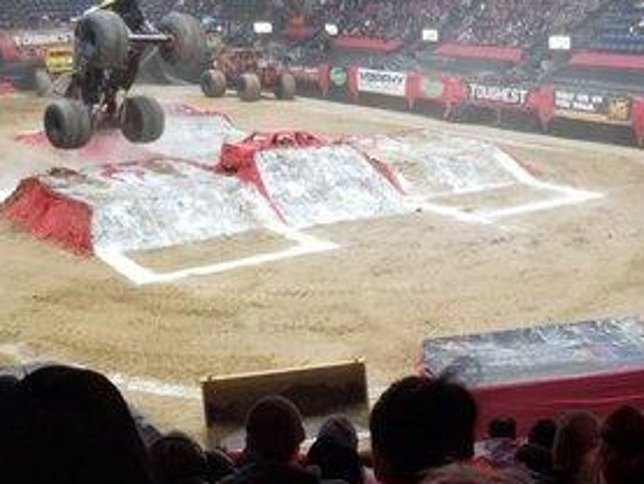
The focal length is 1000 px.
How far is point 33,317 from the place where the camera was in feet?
49.5

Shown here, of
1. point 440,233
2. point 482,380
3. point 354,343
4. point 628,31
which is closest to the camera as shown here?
point 482,380

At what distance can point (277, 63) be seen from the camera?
4107cm

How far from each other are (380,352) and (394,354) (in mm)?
213

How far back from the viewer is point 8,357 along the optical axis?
13695 mm

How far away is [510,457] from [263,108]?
3139 centimetres

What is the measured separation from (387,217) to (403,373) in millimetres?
7776

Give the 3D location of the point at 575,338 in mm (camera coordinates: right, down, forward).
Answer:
(2864, 1090, 11100)

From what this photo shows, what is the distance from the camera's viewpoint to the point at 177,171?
20.8 m

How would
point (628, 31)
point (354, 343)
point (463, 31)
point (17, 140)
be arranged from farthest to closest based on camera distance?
point (463, 31)
point (628, 31)
point (17, 140)
point (354, 343)

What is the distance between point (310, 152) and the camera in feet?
69.2

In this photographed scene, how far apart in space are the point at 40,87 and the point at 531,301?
103ft

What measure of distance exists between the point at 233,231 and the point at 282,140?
306cm

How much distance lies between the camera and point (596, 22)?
38008mm

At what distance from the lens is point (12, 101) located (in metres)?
40.1

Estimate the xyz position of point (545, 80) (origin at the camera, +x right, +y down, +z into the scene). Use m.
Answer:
(7.79, -5.65, 34.67)

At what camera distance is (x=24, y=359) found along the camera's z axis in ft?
44.6

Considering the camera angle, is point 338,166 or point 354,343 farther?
point 338,166

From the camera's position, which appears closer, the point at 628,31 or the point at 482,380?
the point at 482,380

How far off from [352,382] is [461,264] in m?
6.25

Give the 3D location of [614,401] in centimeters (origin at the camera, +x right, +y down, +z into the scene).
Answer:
(301, 164, 1003)

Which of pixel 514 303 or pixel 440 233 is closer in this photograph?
pixel 514 303

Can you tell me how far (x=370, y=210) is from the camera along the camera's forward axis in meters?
20.4
